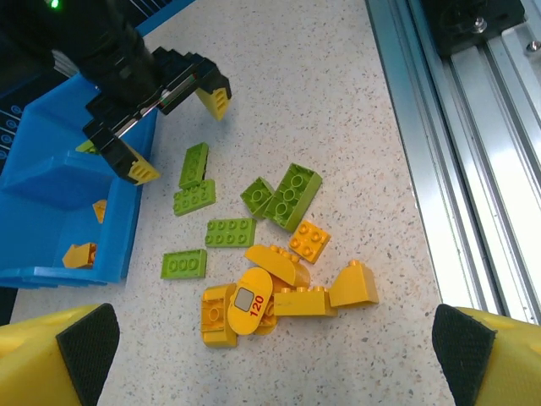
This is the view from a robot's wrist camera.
Q: Give me the difference in range between point 121,238 and the metal rail at pixel 473,127, the first being farther. Use a full sentence.
A: From the viewpoint, point 121,238 is farther than the metal rail at pixel 473,127 by approximately 16.0 centimetres.
Q: Which one is deeper in the image, point 135,327 or point 121,55? Use a full sentence.
A: Comparing point 135,327 and point 121,55, the more distant object is point 135,327.
Q: Estimate how far from the lens point 244,130 is. Use a full sentence.
A: Seen from the camera, point 244,130 lies at a depth of 42.7 centimetres.
Q: What's the range from the camera to point 55,77? Use a full sentence.
A: In camera coordinates, point 55,77 has a depth of 78.5 centimetres.
Q: I'm trying to tell which is farther from the camera, point 247,59 or point 374,230. Use a full sentence.
A: In this photo, of point 247,59 and point 374,230, the more distant one is point 247,59.
